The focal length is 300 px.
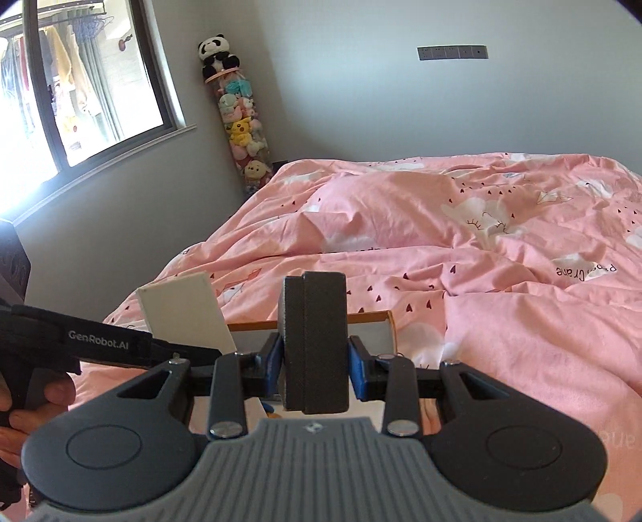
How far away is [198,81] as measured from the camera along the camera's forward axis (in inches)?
65.36

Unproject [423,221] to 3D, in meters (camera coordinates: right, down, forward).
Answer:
(0.229, -0.103, 0.601)

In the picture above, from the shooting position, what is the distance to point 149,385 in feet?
0.237

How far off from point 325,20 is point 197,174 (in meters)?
1.318

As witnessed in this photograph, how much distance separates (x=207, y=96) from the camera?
5.765 ft

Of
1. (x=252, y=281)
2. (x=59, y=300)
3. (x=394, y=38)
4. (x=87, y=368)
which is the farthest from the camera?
(x=394, y=38)

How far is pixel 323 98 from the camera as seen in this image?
69.22 inches

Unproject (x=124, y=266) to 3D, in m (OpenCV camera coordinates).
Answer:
(-1.004, -0.024, 1.361)

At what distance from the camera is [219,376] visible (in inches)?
3.16

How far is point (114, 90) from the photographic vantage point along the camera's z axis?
1.319 metres

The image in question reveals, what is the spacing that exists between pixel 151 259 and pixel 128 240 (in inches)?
7.36

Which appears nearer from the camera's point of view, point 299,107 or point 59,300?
point 59,300

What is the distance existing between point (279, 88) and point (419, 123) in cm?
97.3

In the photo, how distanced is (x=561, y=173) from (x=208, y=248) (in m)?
1.183

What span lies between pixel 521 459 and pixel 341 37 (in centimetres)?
207.0

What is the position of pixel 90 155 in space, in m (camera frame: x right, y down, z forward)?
(-1.205, -0.616, 1.188)

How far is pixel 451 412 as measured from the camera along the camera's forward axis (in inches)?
2.43

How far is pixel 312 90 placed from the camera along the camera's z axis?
68.74 inches

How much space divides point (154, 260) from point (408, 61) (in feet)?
6.253

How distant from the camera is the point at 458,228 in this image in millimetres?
575

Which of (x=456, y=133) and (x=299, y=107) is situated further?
(x=299, y=107)

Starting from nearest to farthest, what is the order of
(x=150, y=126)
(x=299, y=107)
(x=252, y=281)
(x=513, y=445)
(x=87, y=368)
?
1. (x=513, y=445)
2. (x=87, y=368)
3. (x=252, y=281)
4. (x=150, y=126)
5. (x=299, y=107)

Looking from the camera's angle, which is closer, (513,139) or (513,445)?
(513,445)
